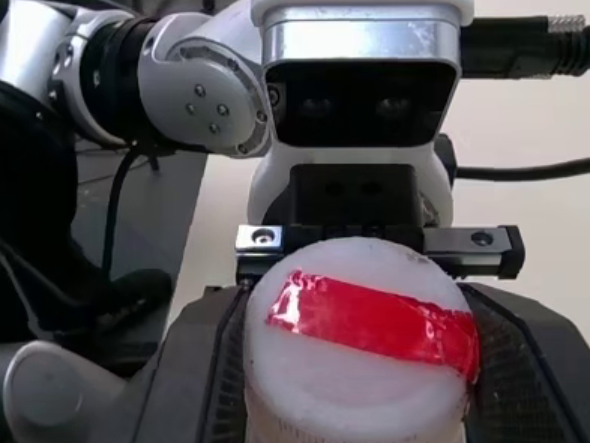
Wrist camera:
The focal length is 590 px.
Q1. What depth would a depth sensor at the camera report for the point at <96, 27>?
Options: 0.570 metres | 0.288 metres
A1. 0.288 metres

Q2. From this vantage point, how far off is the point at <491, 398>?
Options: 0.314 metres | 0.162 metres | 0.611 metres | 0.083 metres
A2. 0.083 metres

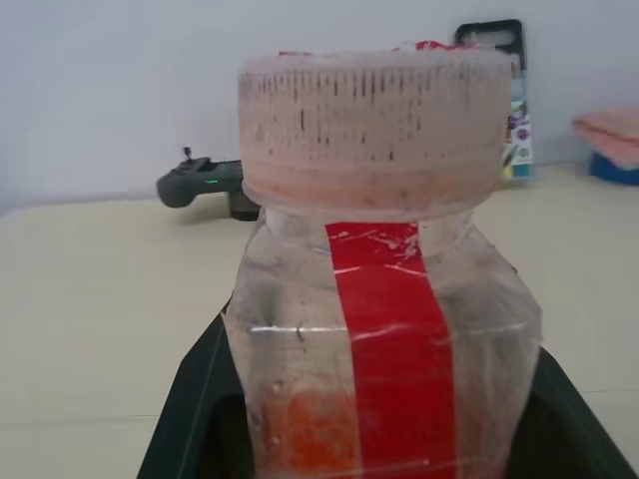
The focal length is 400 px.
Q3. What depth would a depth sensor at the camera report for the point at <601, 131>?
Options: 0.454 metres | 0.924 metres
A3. 0.454 metres

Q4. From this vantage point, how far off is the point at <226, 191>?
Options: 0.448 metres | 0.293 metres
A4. 0.448 metres

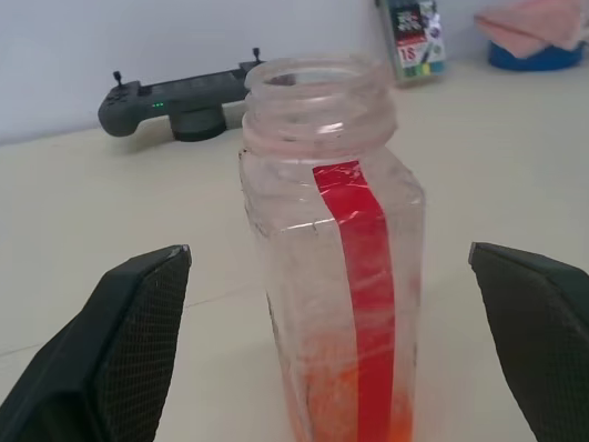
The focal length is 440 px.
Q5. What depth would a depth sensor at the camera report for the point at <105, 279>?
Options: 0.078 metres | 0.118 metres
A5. 0.078 metres

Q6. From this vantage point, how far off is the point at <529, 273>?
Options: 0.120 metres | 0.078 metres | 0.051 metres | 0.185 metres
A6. 0.078 metres

